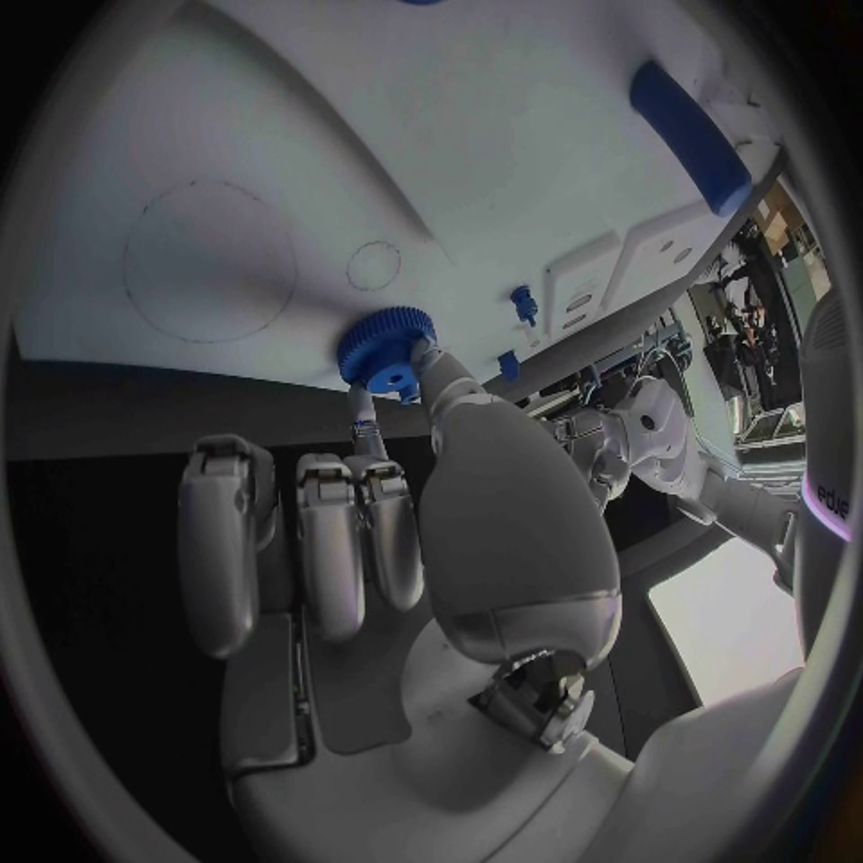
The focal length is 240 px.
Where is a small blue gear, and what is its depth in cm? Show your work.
Location: (376, 351)
Opposite edges: (372, 392), (398, 308)
Apparent span = √((398 - 372)² + (392 - 308)²) = 88 px
Actual span ≈ 4.4 cm
Distance from the camera = focal length · actual span / apparent span = 240 · 4.4 / 88 = 12.0 cm
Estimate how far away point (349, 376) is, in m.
0.14
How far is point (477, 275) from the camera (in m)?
0.12
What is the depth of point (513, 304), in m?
0.16
